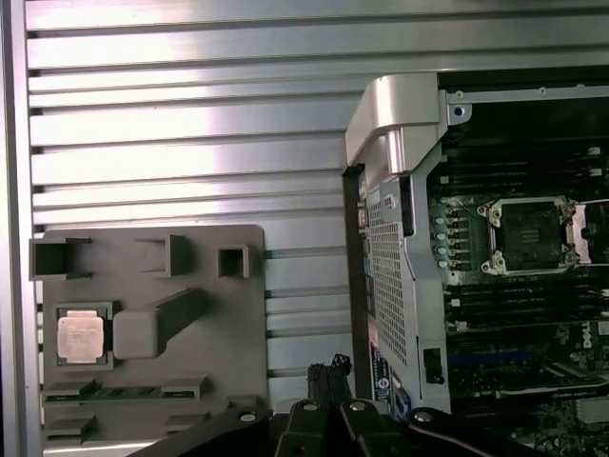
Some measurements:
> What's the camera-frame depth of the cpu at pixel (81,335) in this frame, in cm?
Around 35.4 cm
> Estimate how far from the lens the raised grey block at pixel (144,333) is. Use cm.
Around 23.3 cm
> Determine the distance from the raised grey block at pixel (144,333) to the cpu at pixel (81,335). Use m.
Around 0.168 m
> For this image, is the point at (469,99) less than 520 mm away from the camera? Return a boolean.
True
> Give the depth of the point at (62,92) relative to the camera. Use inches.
Around 15.0 in
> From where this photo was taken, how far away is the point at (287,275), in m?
Around 0.381 m
